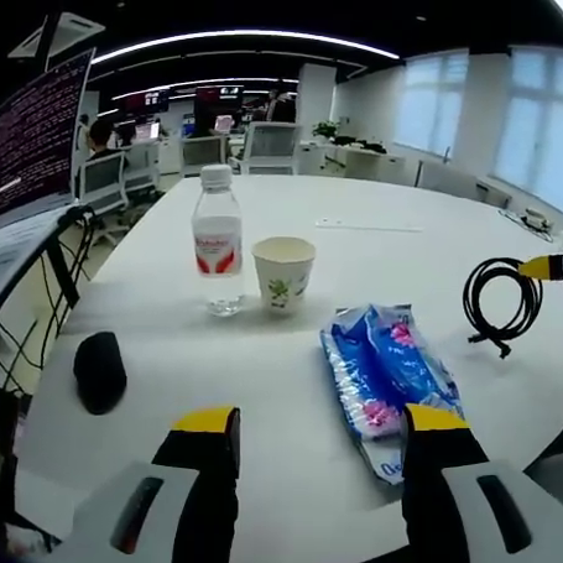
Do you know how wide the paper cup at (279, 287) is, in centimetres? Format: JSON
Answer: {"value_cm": 5.9}
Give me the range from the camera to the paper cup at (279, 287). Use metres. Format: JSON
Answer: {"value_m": 0.295}
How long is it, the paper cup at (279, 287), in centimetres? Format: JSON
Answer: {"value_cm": 9.4}
